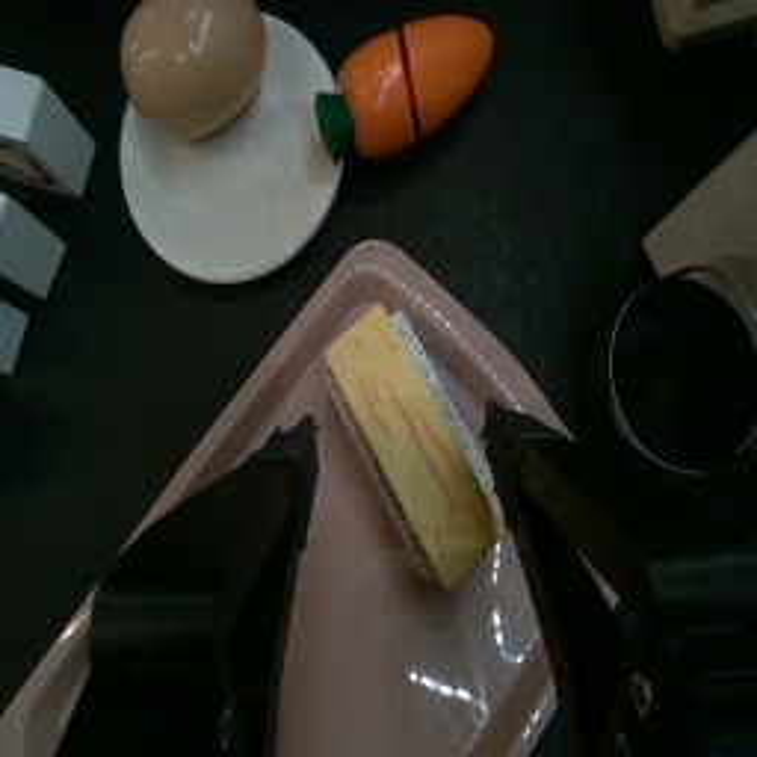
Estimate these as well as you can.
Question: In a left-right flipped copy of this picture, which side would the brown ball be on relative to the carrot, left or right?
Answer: right

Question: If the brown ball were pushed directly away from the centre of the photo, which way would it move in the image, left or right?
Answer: left

